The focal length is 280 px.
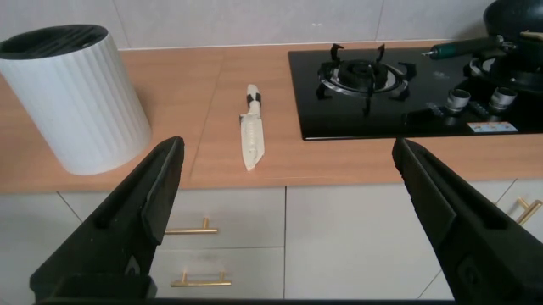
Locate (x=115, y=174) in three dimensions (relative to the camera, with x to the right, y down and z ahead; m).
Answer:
(-0.257, 0.037, 0.456)

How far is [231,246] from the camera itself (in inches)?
24.10

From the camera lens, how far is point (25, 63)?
0.352 meters

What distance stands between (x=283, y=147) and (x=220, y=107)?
0.622 ft

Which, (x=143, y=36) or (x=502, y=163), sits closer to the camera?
(x=502, y=163)

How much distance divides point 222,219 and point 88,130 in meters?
0.269

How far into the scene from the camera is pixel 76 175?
45.4 cm

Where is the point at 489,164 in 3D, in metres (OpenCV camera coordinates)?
(0.376, 0.021, 0.469)

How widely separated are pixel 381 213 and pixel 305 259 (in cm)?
25.5

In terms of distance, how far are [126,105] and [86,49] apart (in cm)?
10.6

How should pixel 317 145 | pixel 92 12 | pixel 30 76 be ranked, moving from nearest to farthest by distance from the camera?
pixel 30 76, pixel 317 145, pixel 92 12

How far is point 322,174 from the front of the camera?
1.485ft

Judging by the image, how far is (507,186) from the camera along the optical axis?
1.574ft

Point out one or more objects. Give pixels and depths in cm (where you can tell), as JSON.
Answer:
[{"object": "knife", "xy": [252, 136]}, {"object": "holder", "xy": [76, 97], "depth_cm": 39.6}]

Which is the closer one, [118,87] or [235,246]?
[118,87]

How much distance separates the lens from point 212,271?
0.718 metres

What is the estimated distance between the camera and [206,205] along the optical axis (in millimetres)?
485

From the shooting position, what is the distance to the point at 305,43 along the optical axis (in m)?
0.840
